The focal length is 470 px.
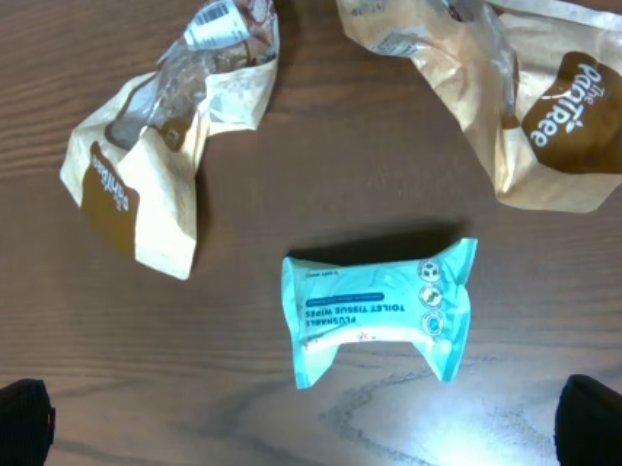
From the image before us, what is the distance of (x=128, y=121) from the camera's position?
0.35 metres

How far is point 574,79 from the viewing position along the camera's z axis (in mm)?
267

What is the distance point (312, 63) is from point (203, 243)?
0.15m

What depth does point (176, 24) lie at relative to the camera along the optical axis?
358 millimetres

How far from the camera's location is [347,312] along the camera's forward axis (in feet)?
0.93

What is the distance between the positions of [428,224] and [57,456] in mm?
363

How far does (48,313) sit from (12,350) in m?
0.05

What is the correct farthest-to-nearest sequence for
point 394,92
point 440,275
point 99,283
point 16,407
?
point 99,283 > point 394,92 > point 440,275 > point 16,407

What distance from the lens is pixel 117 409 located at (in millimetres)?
374

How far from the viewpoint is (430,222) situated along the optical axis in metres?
0.32

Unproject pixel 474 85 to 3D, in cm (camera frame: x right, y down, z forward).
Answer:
(9.6, -8.8, 28.9)

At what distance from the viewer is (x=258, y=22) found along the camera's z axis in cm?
30.9

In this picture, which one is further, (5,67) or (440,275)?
(5,67)

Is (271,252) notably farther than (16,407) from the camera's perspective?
Yes

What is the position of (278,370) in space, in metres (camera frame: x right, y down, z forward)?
(-0.024, 0.100, 0.343)

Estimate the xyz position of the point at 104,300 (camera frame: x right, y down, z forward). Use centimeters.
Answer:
(-17.0, 5.6, 37.5)

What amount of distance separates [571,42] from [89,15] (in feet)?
1.15

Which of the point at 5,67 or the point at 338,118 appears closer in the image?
the point at 338,118

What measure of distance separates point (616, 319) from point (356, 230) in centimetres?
16.5

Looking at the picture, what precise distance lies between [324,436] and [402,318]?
121mm

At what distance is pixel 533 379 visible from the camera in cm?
30.6

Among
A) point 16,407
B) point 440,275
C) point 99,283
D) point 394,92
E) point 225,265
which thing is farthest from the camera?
point 99,283

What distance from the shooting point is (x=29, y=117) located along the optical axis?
390mm
